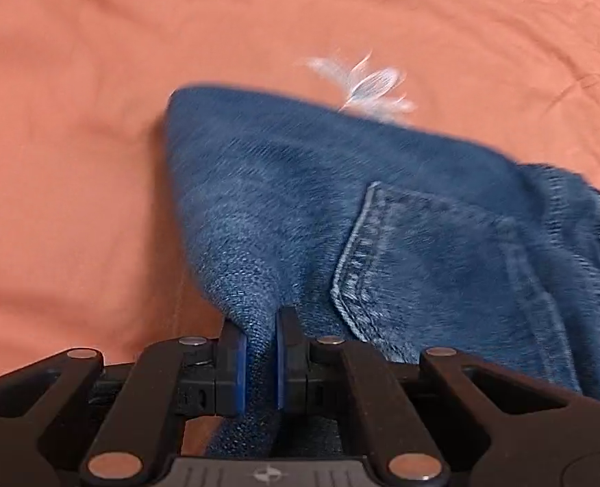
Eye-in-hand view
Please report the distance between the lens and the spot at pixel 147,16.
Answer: 270 millimeters
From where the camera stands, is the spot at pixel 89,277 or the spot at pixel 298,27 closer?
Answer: the spot at pixel 89,277
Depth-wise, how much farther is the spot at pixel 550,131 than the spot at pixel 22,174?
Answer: 187 millimeters
